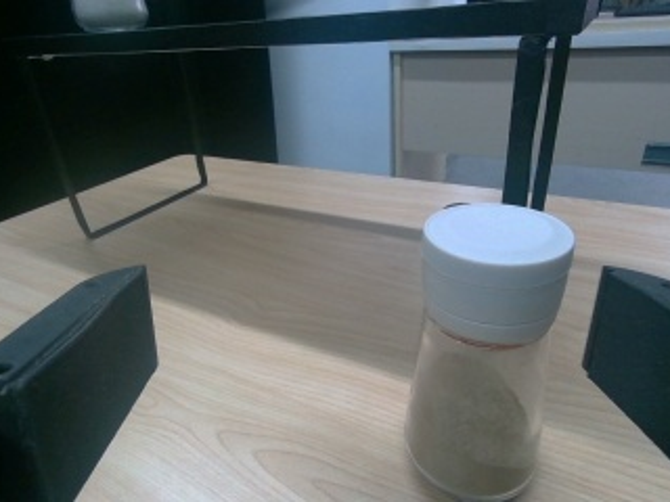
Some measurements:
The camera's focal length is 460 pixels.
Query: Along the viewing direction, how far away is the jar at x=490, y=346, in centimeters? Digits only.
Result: 20.5
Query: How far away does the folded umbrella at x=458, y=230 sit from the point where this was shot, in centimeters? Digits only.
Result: not visible
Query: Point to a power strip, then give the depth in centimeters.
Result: can't see any power strip
